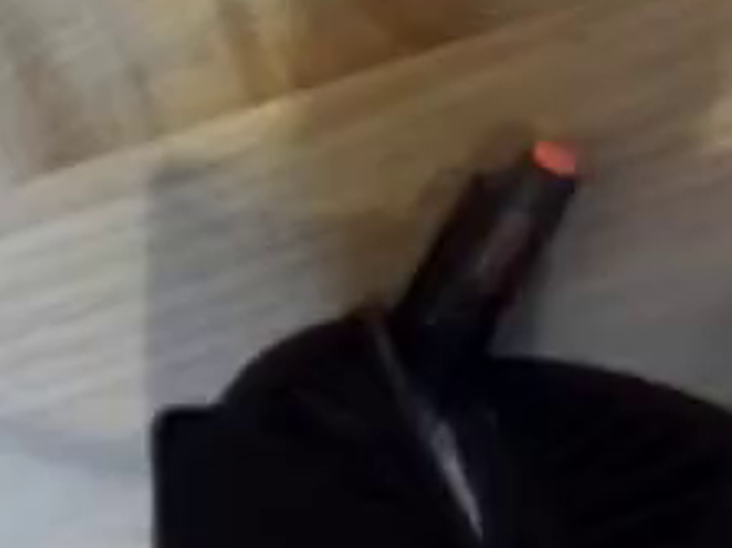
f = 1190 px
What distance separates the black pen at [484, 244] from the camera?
Roughly 206 mm.

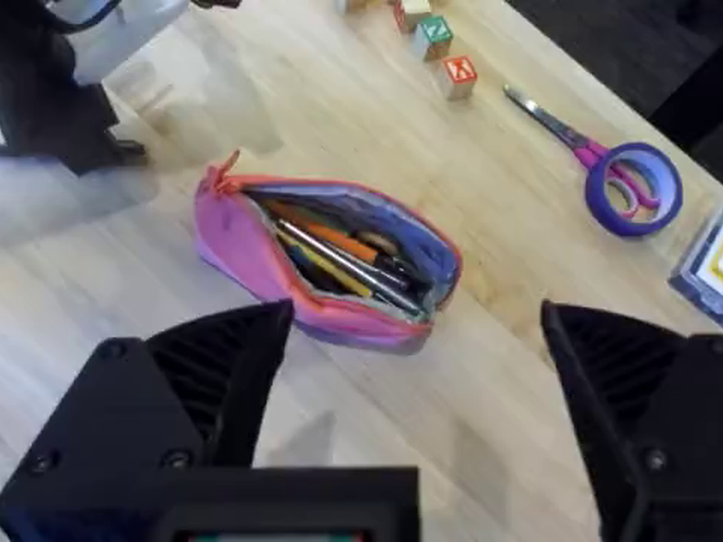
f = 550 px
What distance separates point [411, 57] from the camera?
Roughly 594 mm.

